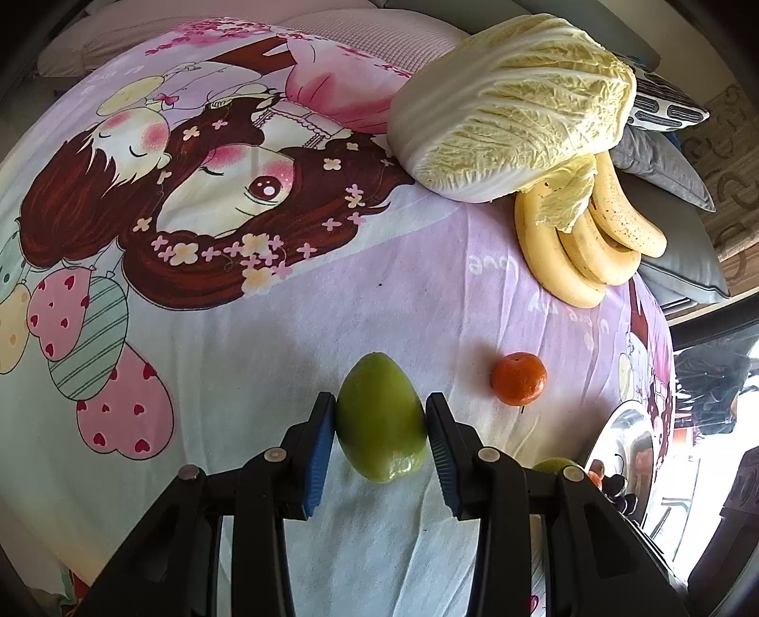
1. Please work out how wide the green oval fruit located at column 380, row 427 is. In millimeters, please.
35
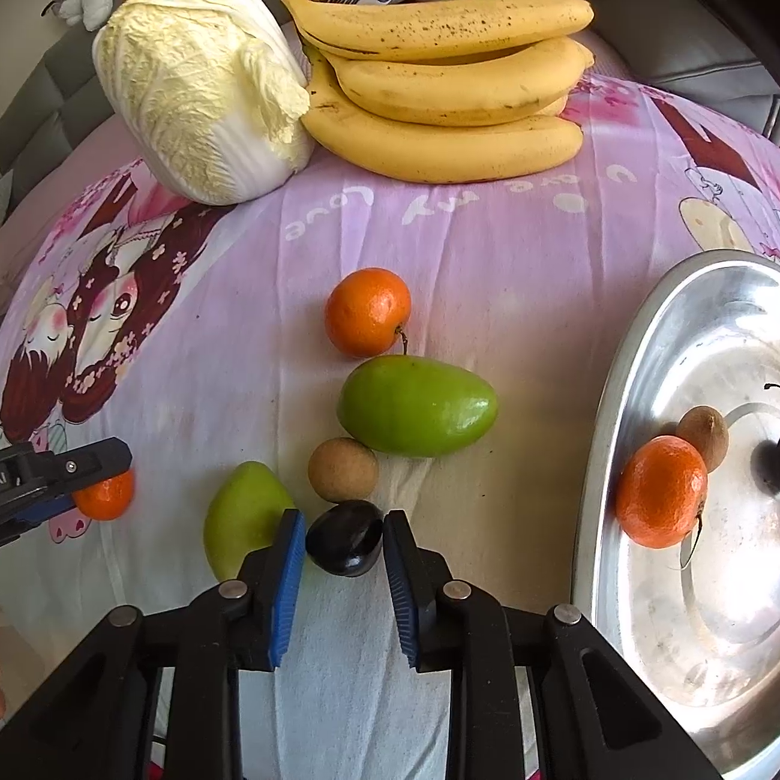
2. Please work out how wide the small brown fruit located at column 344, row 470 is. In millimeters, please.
26
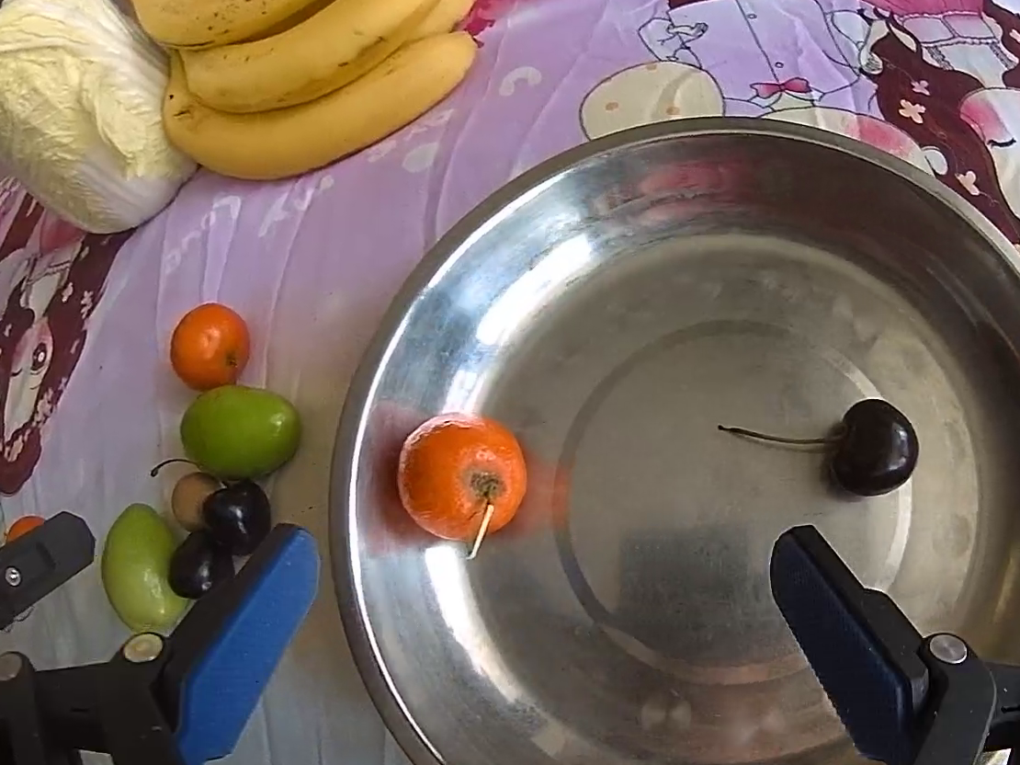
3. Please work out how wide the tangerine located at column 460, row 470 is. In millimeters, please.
36
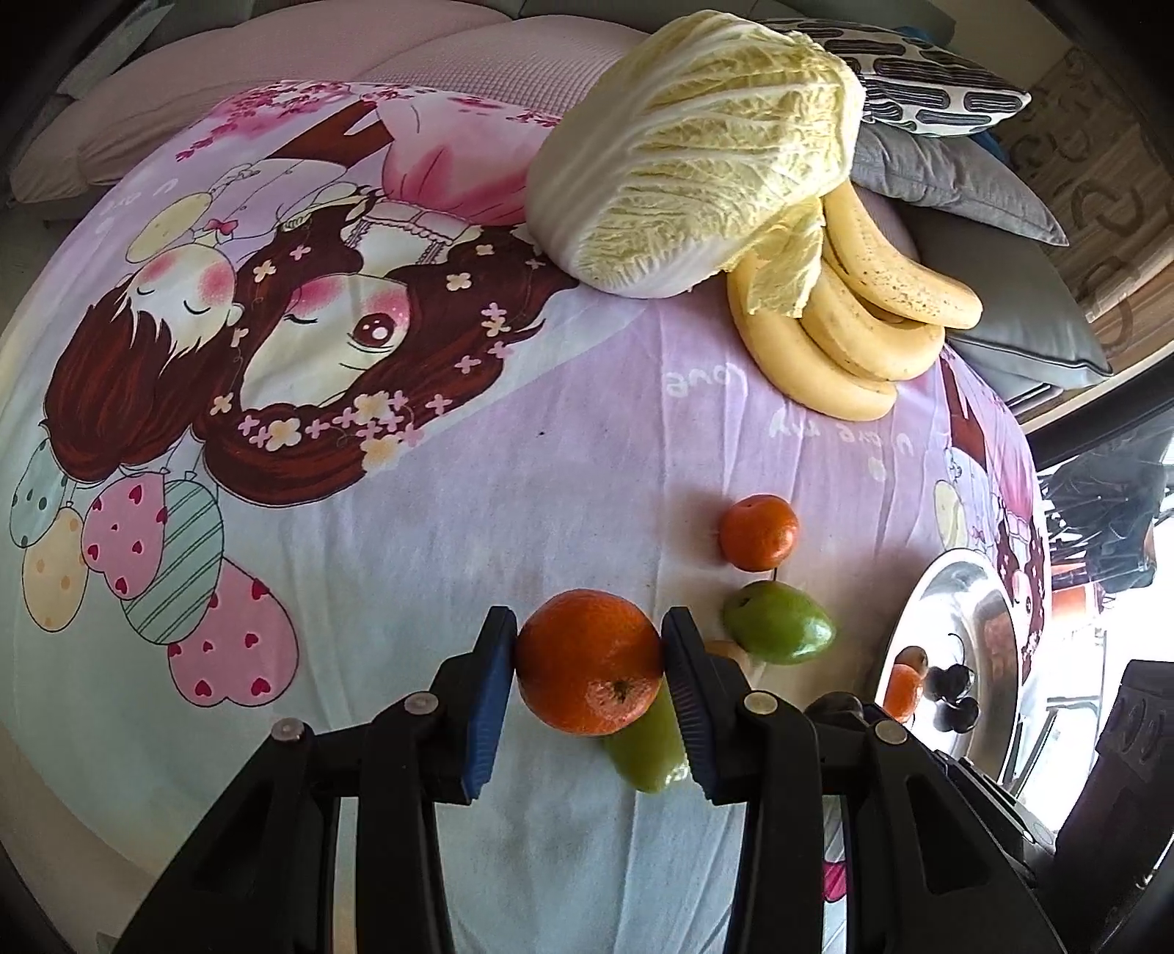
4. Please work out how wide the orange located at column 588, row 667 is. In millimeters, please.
37
